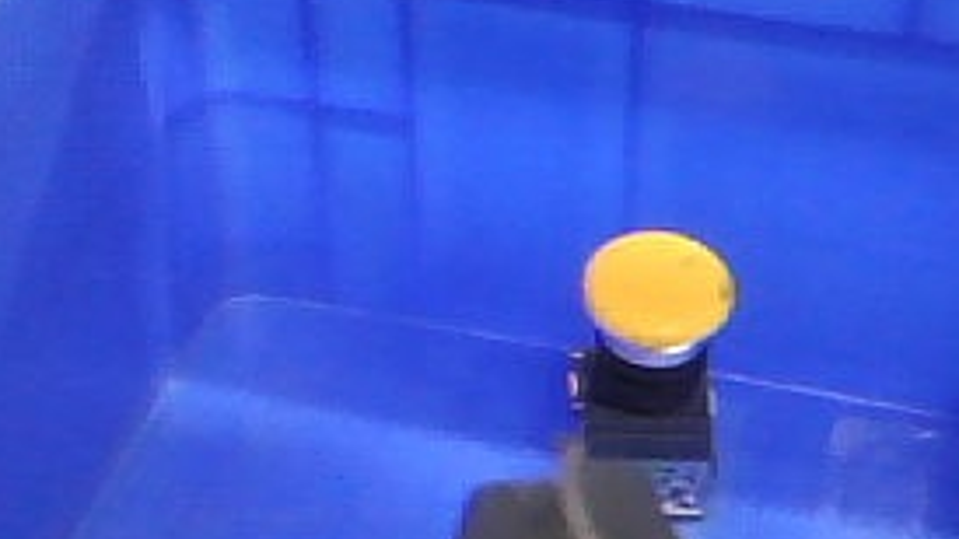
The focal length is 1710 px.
Edge to edge, the yellow button spans 3.6 cm.
The depth of the yellow button is 41.4 cm.
